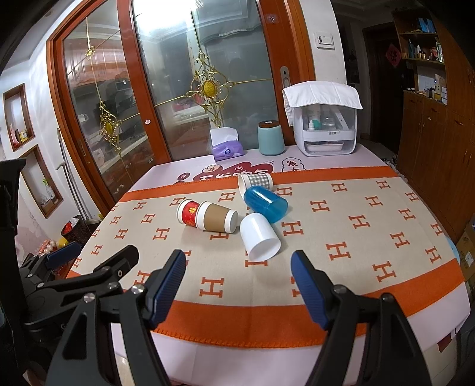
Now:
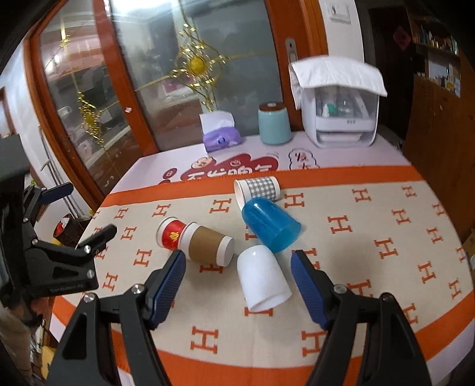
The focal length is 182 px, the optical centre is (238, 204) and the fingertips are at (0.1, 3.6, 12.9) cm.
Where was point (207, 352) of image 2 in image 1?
[214, 297]
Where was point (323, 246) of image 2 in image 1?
[306, 220]
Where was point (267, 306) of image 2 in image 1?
[263, 258]
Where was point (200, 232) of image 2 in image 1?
[212, 208]
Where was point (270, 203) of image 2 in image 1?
[265, 190]
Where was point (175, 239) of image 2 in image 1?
[193, 212]
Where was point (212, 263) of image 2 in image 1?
[221, 231]
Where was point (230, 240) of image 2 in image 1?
[234, 212]
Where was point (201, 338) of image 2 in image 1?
[209, 285]
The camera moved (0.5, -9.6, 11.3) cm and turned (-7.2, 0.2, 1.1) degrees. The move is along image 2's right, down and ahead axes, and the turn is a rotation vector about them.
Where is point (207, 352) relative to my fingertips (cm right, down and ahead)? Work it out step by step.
Match in image 1: (214, 297)
Lens distortion: too large to triangulate
Estimated depth: about 20.8 cm
Right of the camera: about -4.7 cm
Down from the camera: about 22.8 cm
From the fingertips = (right, down, depth) - fingertips = (-4.7, 22.8, 20.8) - (0.1, 3.6, 12.9) = (-4.8, 19.2, 7.9) cm
Would closing now pinch that exact spot? no
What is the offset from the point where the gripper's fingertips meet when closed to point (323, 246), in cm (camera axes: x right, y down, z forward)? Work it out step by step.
Match in image 1: (306, 220)
Lens distortion: too large to triangulate
Estimated depth: about 30.3 cm
Right of the camera: about 15.7 cm
Down from the camera: about 7.8 cm
From the fingertips = (right, down, depth) - fingertips = (15.7, 7.8, 30.3) - (0.1, 3.6, 12.9) = (15.6, 4.2, 17.4) cm
Would closing now pinch that exact spot? no
